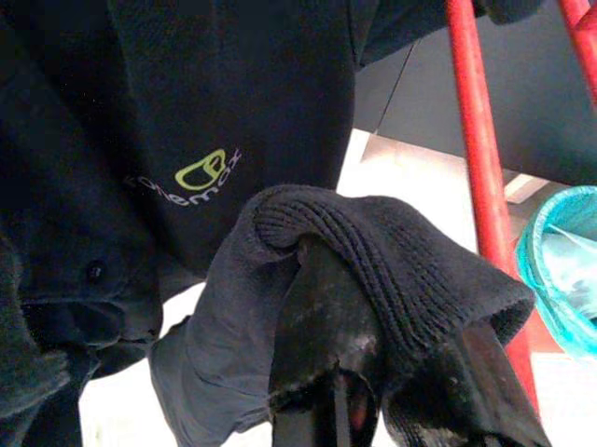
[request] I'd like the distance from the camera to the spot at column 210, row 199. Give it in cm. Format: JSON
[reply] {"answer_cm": 24.8}
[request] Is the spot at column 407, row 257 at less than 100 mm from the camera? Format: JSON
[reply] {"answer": true}
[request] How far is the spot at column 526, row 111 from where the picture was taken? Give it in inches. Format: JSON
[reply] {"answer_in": 21.1}
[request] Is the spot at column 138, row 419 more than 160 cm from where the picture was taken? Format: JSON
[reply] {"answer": false}
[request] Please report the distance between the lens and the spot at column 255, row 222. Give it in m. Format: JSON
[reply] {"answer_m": 0.087}
